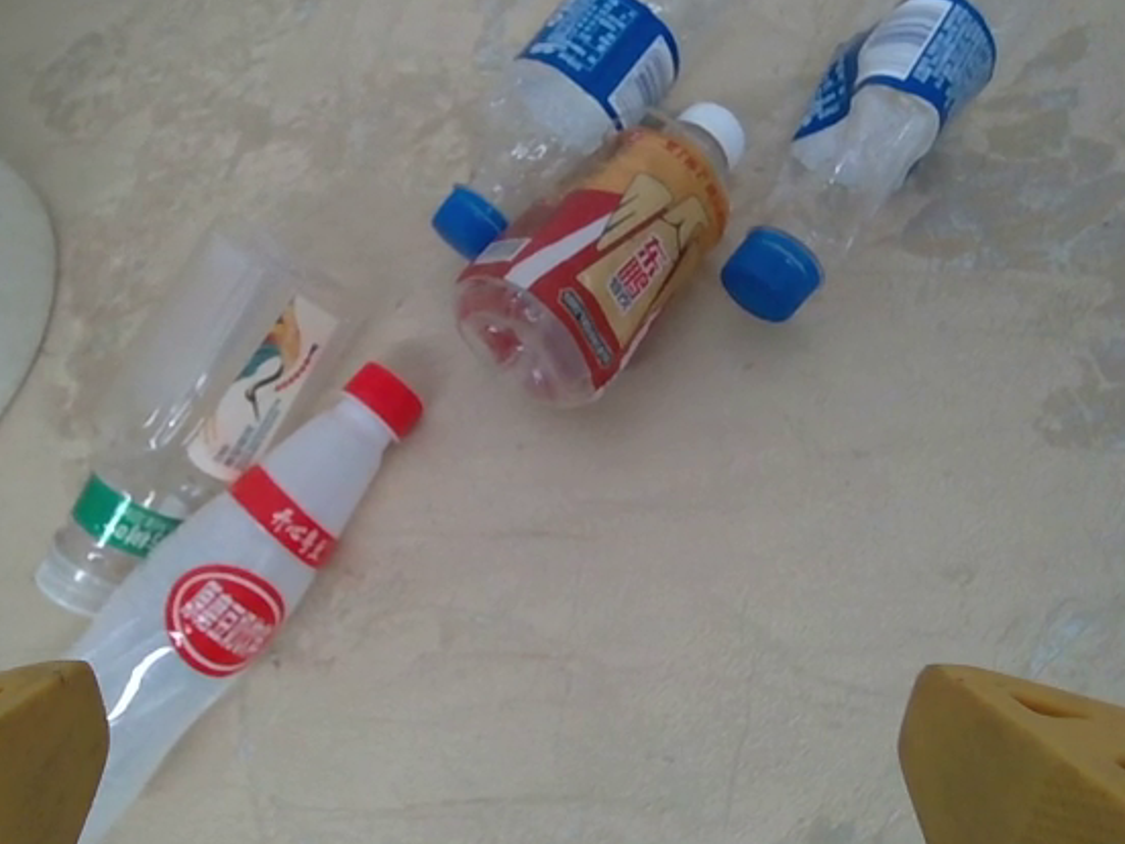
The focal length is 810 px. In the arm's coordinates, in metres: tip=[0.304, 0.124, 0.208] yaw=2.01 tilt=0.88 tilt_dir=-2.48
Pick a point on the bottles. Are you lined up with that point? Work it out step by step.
Bottles: at (604, 268)
Going straight down, the gripper lands at: (657, 727)
Gap right in the image ≈ -0.001 m
Gap up in the image ≈ 0.139 m
Image right, in the arm's axes = (cos(yaw), sin(yaw)) = (cos(2.01), sin(2.01)) = (-0.425, 0.905)
Image up, in the arm's axes = (-sin(yaw), cos(yaw)) = (-0.905, -0.425)
Move = gap right × image right + gap up × image up = -0.001 × (-0.425, 0.905) + 0.139 × (-0.905, -0.425) = (-0.125, -0.060) m
Target = tip + move = (0.304, 0.124) + (-0.125, -0.060) = (0.179, 0.064) m
Distance to move = √((-0.125)² + (-0.060)²) = 0.139 m
Lined up (within 0.02 m)? 0.139 ≥ 0.02, so no
